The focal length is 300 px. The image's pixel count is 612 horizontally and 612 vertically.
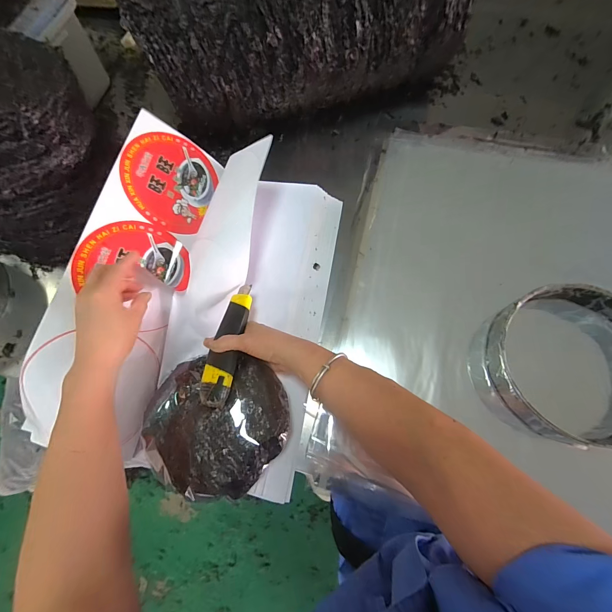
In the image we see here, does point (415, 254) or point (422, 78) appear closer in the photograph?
point (415, 254)

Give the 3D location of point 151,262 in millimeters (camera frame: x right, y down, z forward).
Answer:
(-211, -60, 411)

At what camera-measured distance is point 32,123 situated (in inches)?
13.07

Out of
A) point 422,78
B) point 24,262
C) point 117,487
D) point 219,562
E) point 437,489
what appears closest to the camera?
point 437,489

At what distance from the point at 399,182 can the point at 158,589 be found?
1.210m

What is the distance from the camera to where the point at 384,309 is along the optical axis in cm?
43.1

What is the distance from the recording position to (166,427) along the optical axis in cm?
35.0

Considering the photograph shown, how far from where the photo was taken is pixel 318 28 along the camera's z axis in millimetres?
417

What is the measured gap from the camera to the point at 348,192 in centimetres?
66.8

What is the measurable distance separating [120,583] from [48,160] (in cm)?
45.2

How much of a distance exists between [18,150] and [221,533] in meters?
1.019

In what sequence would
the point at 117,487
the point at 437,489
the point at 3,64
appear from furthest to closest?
1. the point at 3,64
2. the point at 117,487
3. the point at 437,489

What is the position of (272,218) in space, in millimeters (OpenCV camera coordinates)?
(-54, -140, 479)

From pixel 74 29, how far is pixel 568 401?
1007mm

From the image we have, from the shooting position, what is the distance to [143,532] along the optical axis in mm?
914

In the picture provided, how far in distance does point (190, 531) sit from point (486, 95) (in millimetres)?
1319

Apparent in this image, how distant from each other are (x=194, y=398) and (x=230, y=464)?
84 mm

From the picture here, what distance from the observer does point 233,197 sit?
39.1 centimetres

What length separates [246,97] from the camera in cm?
47.1

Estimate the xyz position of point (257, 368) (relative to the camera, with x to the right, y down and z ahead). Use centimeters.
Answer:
(-6.0, 7.7, 37.6)

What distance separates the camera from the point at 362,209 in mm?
503

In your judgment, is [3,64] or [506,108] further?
[506,108]

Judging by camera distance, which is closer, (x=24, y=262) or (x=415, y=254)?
(x=415, y=254)
